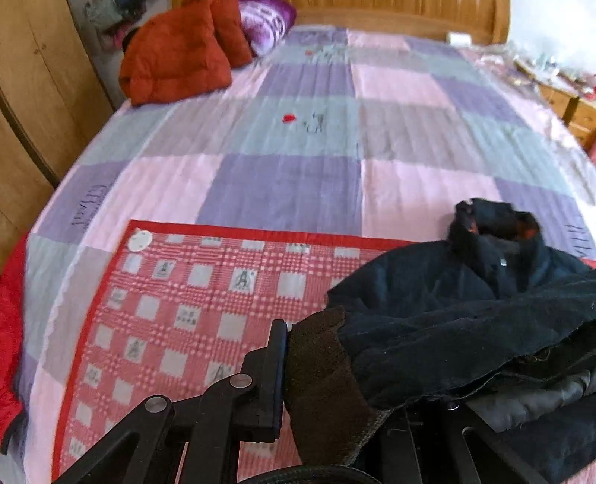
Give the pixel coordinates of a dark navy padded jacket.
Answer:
[466,317]

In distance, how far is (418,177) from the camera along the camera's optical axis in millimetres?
433

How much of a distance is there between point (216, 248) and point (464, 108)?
0.78 metres

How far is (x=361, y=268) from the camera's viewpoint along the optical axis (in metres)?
0.35

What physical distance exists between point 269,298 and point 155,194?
34.6 centimetres

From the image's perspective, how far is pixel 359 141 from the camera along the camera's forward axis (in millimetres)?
486

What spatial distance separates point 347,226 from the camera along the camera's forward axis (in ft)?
1.30

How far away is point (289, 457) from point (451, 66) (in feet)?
4.21

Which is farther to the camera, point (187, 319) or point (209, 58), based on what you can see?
point (209, 58)

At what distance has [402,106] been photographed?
53.7 cm

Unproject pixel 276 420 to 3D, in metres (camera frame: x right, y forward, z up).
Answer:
(-0.006, 0.061, -0.051)

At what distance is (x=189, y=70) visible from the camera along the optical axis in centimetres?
58.5

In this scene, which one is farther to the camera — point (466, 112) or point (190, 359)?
point (466, 112)

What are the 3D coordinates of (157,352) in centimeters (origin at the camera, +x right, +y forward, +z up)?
(-20.9, 30.9, -15.6)

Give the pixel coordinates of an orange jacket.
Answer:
[175, 56]

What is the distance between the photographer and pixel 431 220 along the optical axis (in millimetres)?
388

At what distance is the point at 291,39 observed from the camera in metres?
0.79

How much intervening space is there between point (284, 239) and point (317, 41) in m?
0.94

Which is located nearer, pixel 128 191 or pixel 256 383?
pixel 256 383

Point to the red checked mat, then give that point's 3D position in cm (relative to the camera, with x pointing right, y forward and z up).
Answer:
(179, 317), at (-17.8, 33.8, -10.3)
